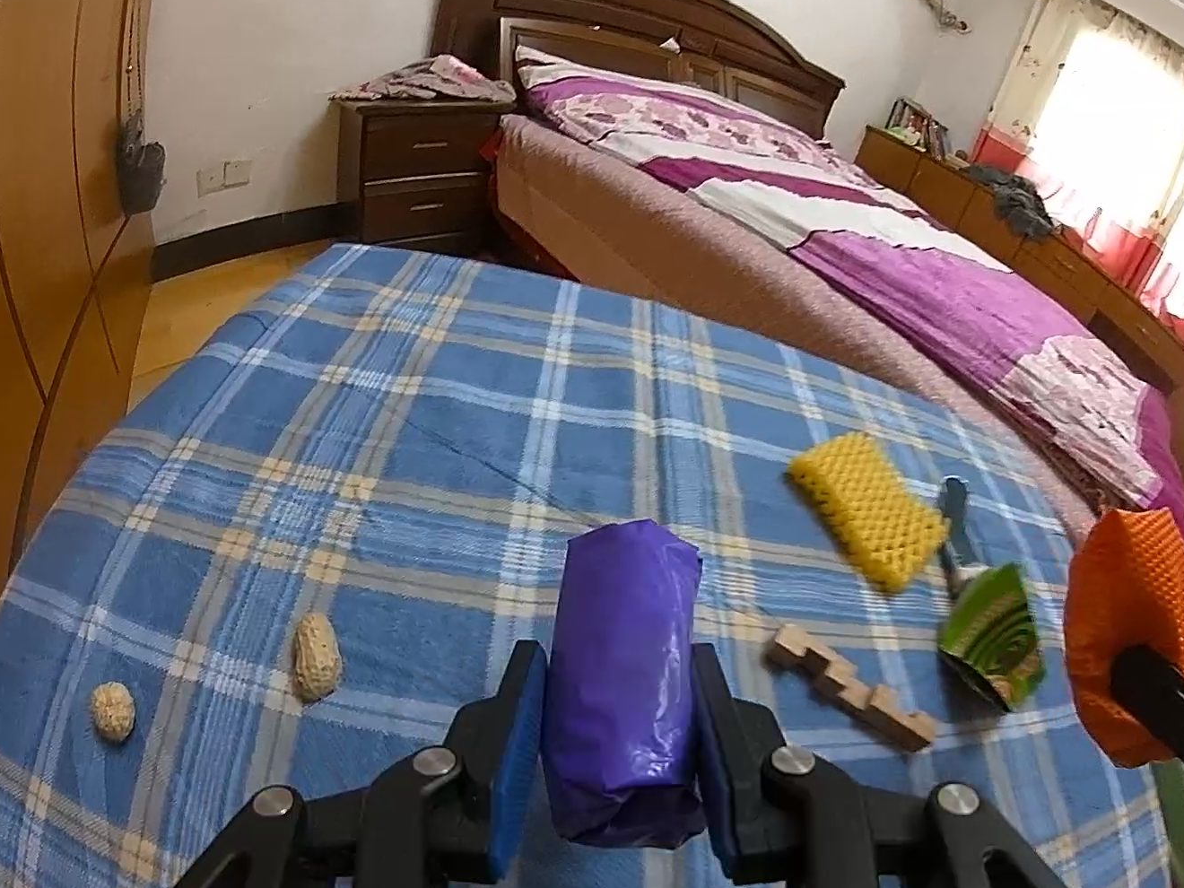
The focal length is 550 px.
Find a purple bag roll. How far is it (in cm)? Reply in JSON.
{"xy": [616, 743], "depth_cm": 9.3}
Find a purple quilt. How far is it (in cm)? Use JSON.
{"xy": [1010, 342], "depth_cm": 67.5}
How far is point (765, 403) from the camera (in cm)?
30.7
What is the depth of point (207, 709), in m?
0.12
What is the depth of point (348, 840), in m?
0.06
